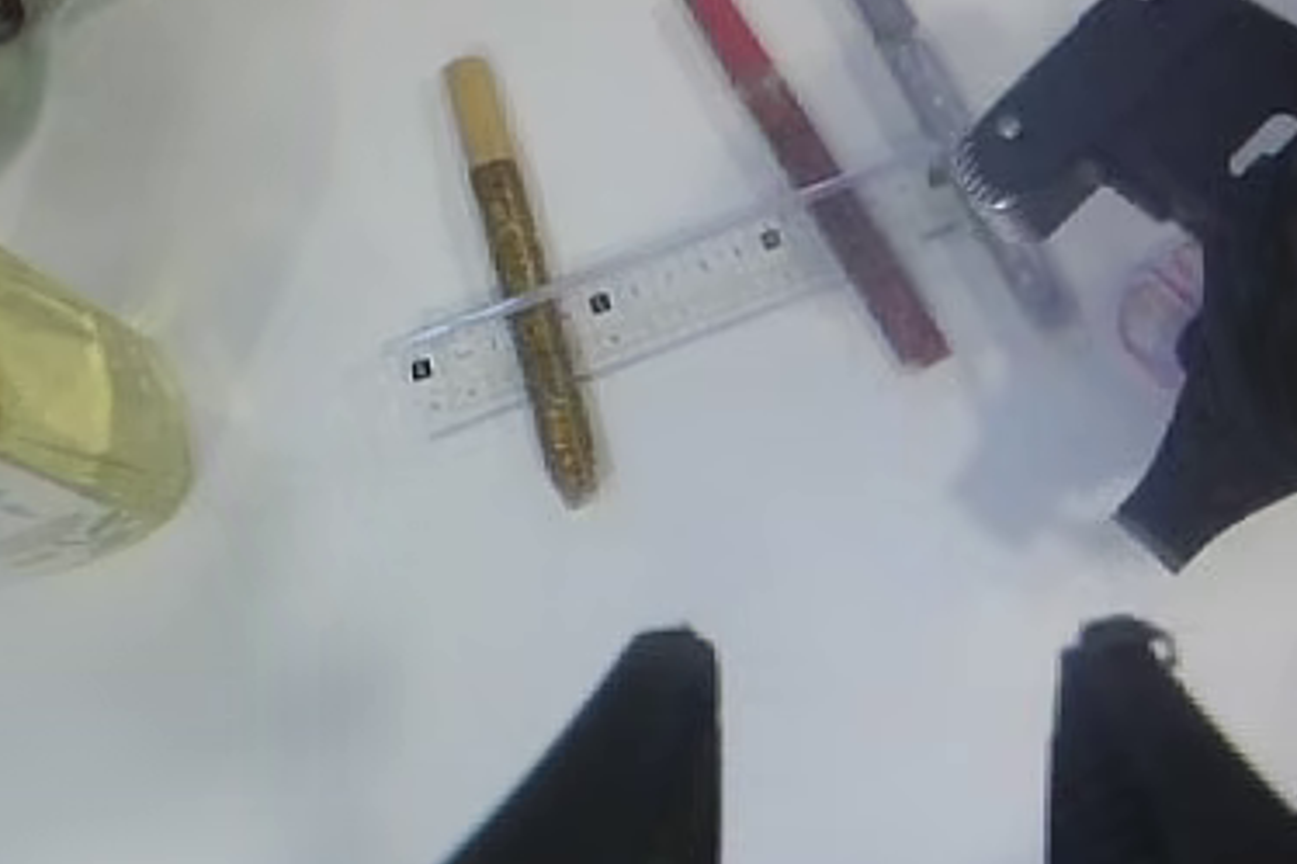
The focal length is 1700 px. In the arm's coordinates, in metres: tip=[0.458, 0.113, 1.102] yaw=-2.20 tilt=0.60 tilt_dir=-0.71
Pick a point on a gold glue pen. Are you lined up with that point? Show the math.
Gold glue pen: pixel (497, 182)
Spot straight below the gripper: (801, 703)
Gap right in the picture ≈ -0.088 m
Gap up in the picture ≈ 0.139 m
Picture right, in the arm's axes = (cos(yaw), sin(yaw)) = (cos(-2.20), sin(-2.20)) = (-0.589, -0.808)
Picture up, in the arm's axes = (-sin(yaw), cos(yaw)) = (0.808, -0.589)
Move = gap right × picture right + gap up × picture up = -0.088 × (-0.589, -0.808) + 0.139 × (0.808, -0.589) = (0.164, -0.011) m
New position = tip + move = (0.458, 0.113) + (0.164, -0.011) = (0.622, 0.102) m
Distance to move = √(0.164² + (-0.011)²) = 0.164 m
Lined up (within 0.02 m)? 0.164 ≥ 0.02, so no
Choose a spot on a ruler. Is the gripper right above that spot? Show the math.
Ruler: pixel (674, 293)
Spot straight below the gripper: (801, 703)
Gap right in the picture ≈ -0.038 m
Gap up in the picture ≈ 0.110 m
Picture right, in the arm's axes = (cos(yaw), sin(yaw)) = (cos(-2.20), sin(-2.20)) = (-0.589, -0.808)
Picture up, in the arm's axes = (-sin(yaw), cos(yaw)) = (0.808, -0.589)
Move = gap right × picture right + gap up × picture up = -0.038 × (-0.589, -0.808) + 0.110 × (0.808, -0.589) = (0.111, -0.034) m
New position = tip + move = (0.458, 0.113) + (0.111, -0.034) = (0.569, 0.079) m
Distance to move = √(0.111² + (-0.034)²) = 0.116 m
Lined up (within 0.02 m)? 0.116 ≥ 0.02, so no
